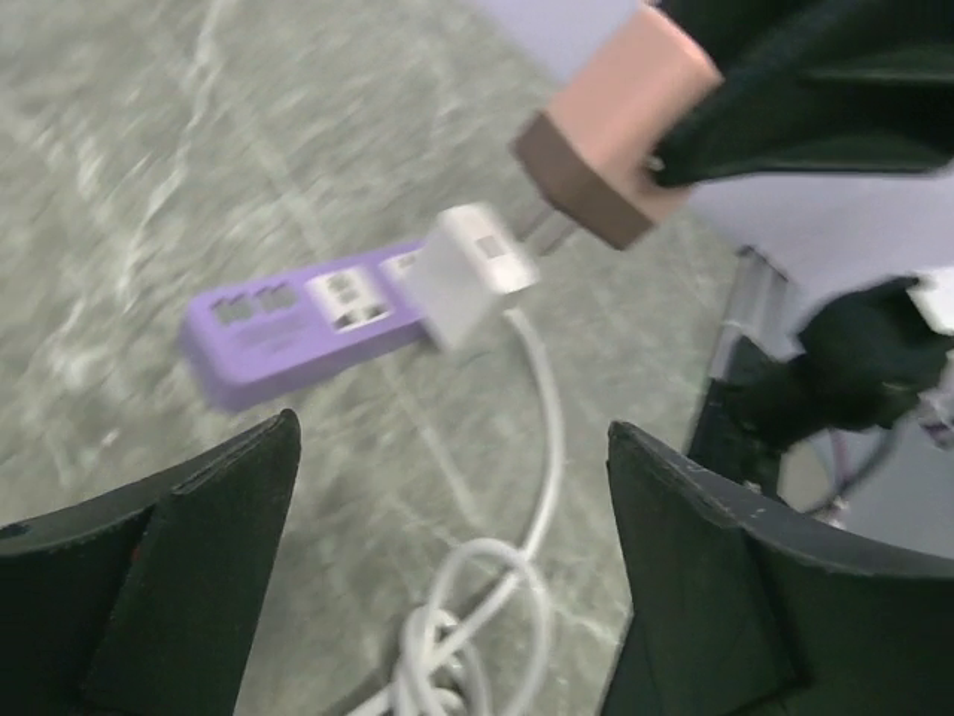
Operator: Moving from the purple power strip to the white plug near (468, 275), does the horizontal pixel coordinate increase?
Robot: yes
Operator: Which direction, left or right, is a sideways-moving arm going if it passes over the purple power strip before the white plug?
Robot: right
